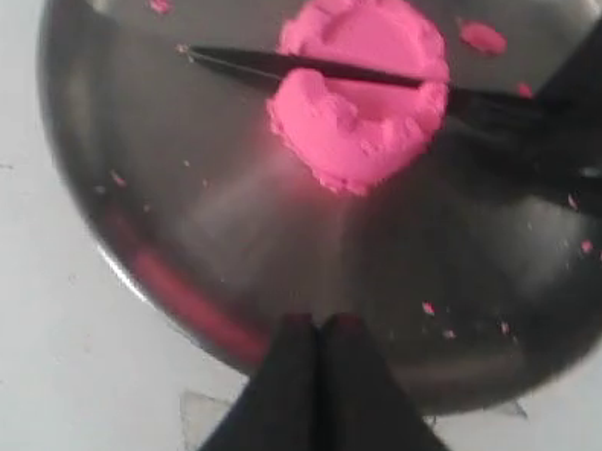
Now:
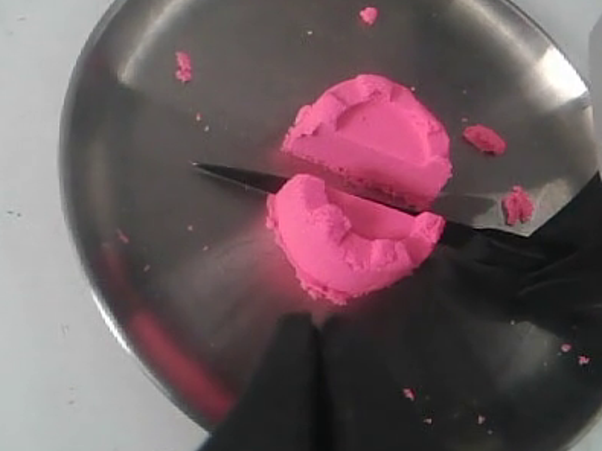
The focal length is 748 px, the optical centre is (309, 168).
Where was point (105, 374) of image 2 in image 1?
[119, 317]
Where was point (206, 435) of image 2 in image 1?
[229, 365]
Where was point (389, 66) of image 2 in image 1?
out of view
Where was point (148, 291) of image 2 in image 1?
[151, 231]
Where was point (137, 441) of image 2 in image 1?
[160, 379]
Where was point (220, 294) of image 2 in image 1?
[225, 226]
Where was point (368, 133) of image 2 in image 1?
[358, 41]
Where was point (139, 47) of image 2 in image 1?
out of view
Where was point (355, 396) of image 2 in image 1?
on the gripper
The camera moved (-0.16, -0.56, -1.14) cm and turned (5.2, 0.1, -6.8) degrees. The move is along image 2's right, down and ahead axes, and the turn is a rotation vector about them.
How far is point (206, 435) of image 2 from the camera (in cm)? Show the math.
In image 1: (229, 365)
Lens distortion: small
Without the rotation = (229, 365) rotated by (-5.2, -0.1, 6.8) degrees = (198, 428)
Disparity in x = 198 - 206 = -8 px, too small to triangulate
Depth ≈ 26.6 cm
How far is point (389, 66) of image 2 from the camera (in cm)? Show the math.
In image 1: out of view, so can't triangulate
Depth ≈ 36.1 cm
